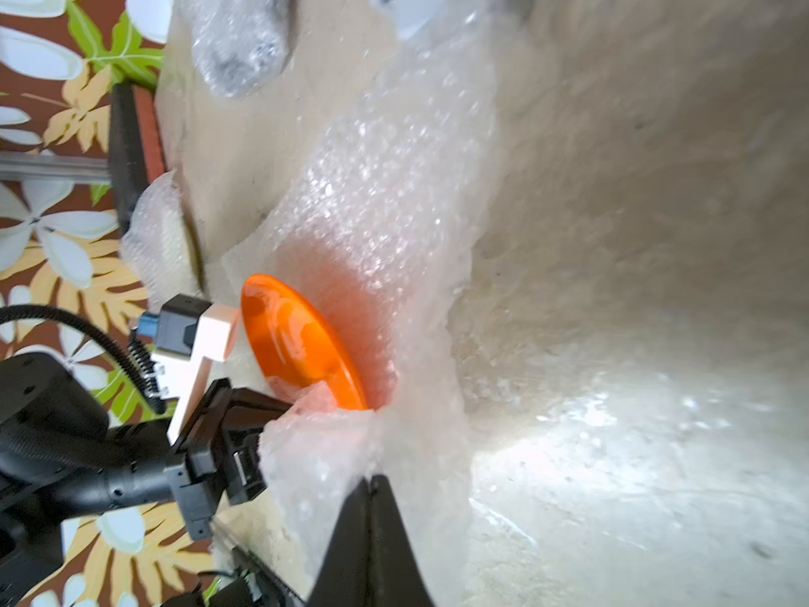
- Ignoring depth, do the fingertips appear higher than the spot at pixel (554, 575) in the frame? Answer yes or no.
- Yes.
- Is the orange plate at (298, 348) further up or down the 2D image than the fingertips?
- In the 2D image, the orange plate at (298, 348) appears further up.
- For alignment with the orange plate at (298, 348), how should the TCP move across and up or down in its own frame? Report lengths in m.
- To line the gripper up with the orange plate at (298, 348) in its own frame, it should move 0.054 meters left and 0.063 meters down.
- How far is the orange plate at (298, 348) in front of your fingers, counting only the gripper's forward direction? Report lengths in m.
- To be level with the orange plate, the gripper must still advance 0.164 meters.
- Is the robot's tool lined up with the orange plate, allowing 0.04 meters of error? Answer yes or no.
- No
